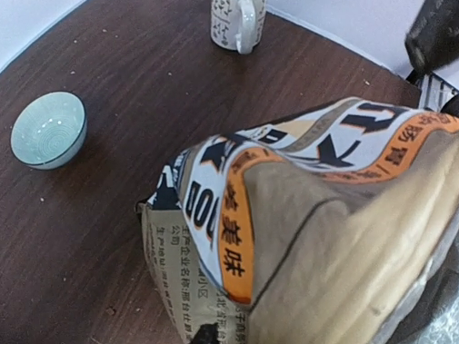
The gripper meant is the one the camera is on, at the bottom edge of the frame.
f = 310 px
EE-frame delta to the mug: 23 millimeters left, 150 millimeters up, 394 millimeters forward
